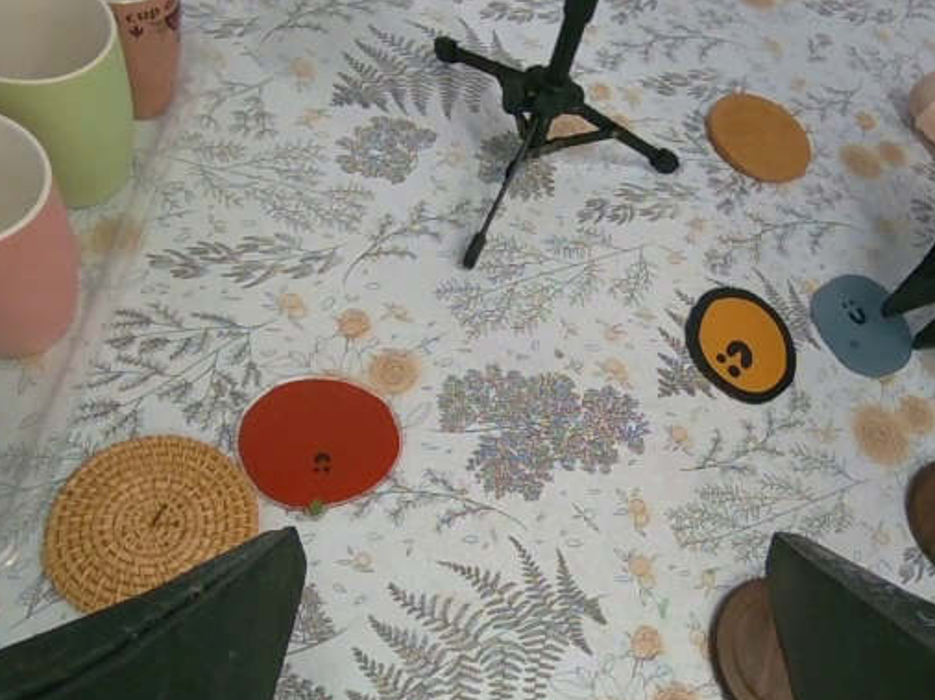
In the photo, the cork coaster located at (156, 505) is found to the left of the gripper.
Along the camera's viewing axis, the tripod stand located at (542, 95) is 50.5 centimetres out.
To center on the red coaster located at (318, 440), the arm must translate left.
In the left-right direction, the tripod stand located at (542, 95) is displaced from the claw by 0.1 centimetres right.
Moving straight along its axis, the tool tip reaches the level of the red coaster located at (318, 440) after 20.3 centimetres.
